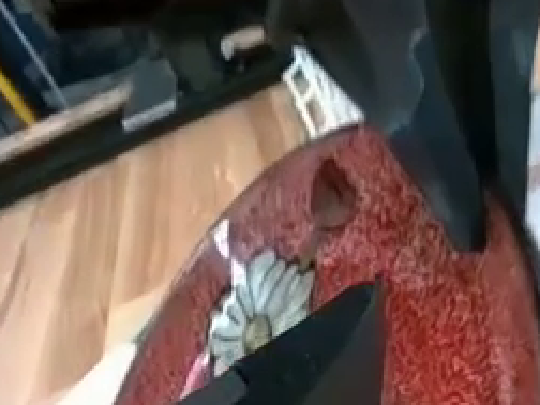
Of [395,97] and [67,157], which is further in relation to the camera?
[67,157]

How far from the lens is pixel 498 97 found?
157 millimetres

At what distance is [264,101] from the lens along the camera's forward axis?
0.620 metres

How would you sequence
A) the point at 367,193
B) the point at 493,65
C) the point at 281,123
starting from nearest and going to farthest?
the point at 493,65
the point at 367,193
the point at 281,123

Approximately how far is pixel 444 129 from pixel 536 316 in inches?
1.90

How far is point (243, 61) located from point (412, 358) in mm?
511

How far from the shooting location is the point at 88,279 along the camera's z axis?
0.507m

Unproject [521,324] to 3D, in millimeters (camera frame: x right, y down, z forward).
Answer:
(55, 27, 145)

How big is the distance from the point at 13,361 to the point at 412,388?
353 mm

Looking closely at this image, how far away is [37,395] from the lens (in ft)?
1.405

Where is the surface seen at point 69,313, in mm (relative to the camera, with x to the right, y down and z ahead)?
(-123, 71, 482)

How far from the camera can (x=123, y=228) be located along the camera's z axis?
1.790 feet

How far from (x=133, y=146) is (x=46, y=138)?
114 millimetres

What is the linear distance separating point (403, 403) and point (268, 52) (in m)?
0.516

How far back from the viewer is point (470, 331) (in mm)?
161

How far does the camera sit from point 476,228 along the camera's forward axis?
0.523 ft

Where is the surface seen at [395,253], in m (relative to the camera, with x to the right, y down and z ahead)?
(0.036, 0.015, 0.195)

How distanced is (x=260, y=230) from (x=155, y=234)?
26.4 centimetres

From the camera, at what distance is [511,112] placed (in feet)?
0.518

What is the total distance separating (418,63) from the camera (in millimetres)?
158

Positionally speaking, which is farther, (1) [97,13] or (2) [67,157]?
(2) [67,157]

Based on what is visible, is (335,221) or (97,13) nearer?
(97,13)

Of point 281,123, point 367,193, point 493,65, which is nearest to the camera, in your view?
point 493,65
